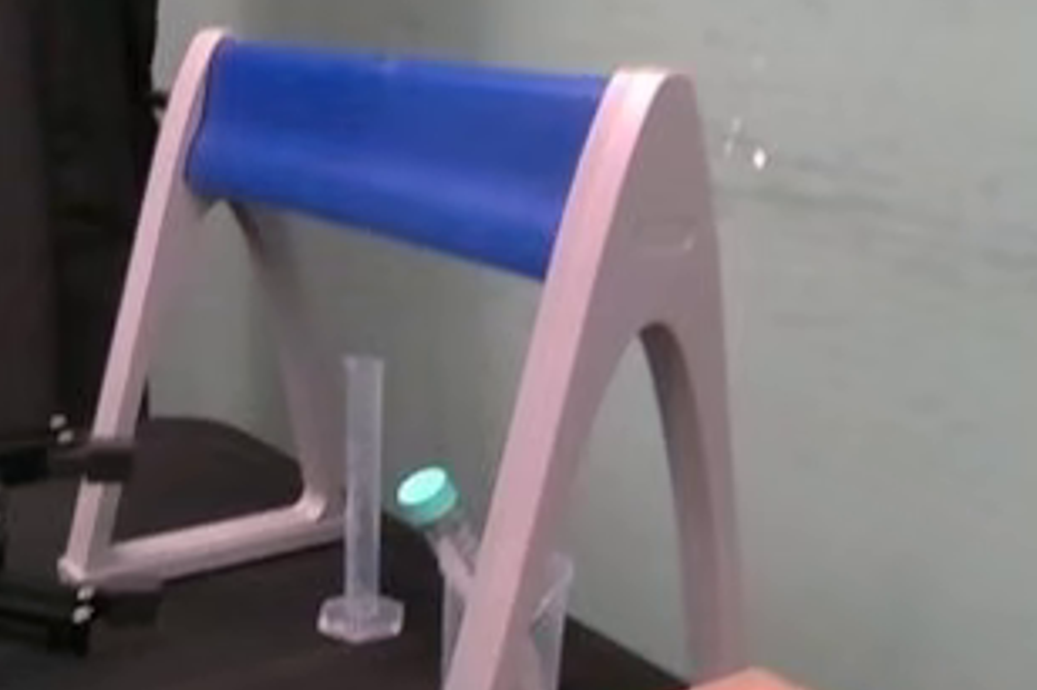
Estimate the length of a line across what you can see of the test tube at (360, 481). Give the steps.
Physical span ≈ 13.5 cm
Edges: (360, 358), (360, 641)
Span in pixels = 641 - 358 = 283 px
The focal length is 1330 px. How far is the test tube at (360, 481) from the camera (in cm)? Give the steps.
Depth = focal length · physical span / span in pixels = 1330 · 13.5 / 283 = 63.4 cm
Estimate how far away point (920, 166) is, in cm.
75.0
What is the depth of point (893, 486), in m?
0.80
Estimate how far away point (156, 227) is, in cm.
63.0
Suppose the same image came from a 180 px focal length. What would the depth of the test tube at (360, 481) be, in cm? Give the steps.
Depth = focal length · physical span / span in pixels = 180 · 13.5 / 283 = 8.6 cm
